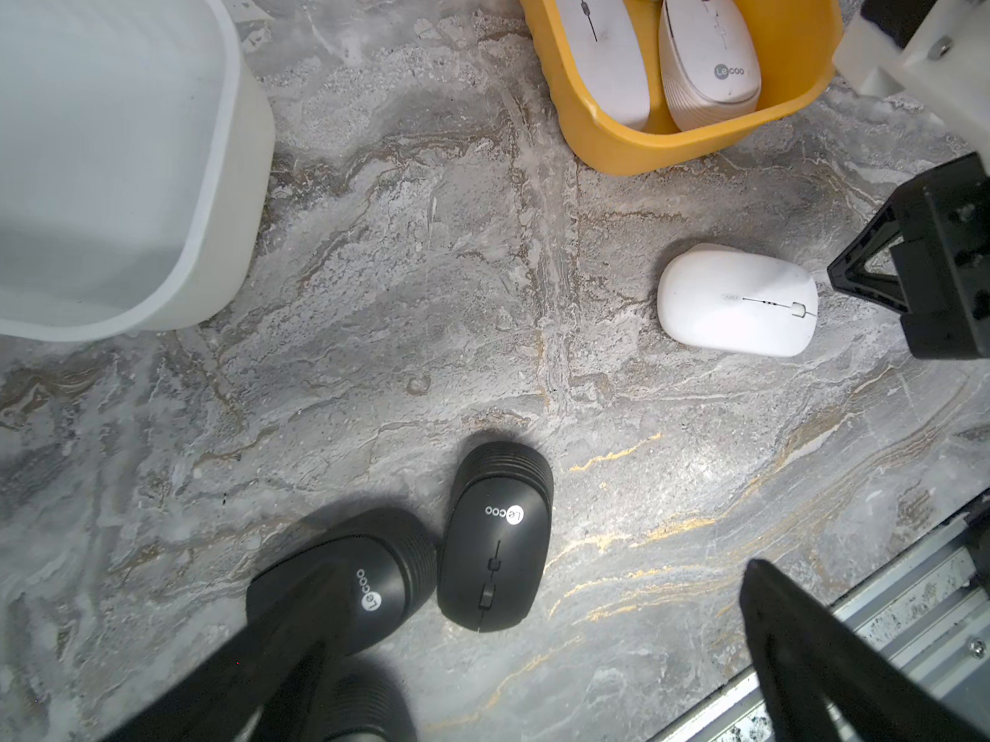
<question>Moving a pointer leftward across the image, is the black mouse at x=500, y=519 reached after the white mouse at x=736, y=300? Format: JSON</question>
<answer>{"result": "yes"}</answer>
<question>Someone told to hand over the right one of the white mouse at x=736, y=300 and the black mouse at x=500, y=519, as seen in this photo, gives the white mouse at x=736, y=300. Was that wrong? Format: JSON</question>
<answer>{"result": "no"}</answer>
<question>Turn the image upside down: which of the white mouse at x=736, y=300 or the black mouse at x=500, y=519 would now appear higher? Format: JSON</question>
<answer>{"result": "the black mouse"}</answer>
<question>Which side, right or left, should the arm veer to avoid clipping the white storage box at x=120, y=132? Format: JSON</question>
<answer>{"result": "right"}</answer>
<question>Would the yellow storage box at x=793, y=26 mostly fit inside a crop of the image's left half? Format: JSON</question>
<answer>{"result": "no"}</answer>
